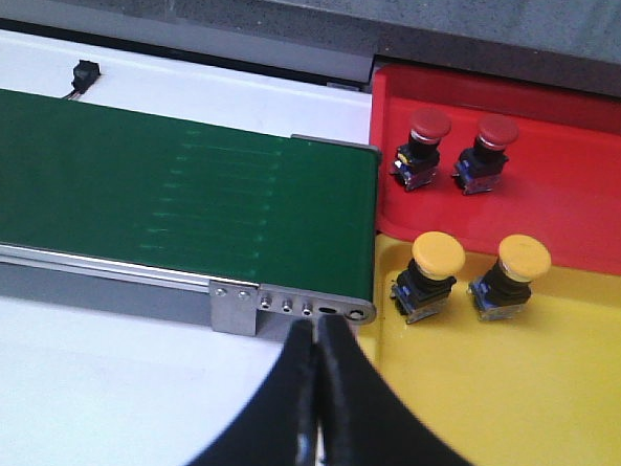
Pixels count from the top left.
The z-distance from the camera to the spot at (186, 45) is 23.3 inches.
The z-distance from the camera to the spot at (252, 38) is 22.4 inches.
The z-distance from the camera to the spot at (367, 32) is 20.9 inches.
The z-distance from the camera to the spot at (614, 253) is 18.7 inches.
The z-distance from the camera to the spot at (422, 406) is 14.6 inches.
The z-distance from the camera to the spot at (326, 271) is 14.0 inches.
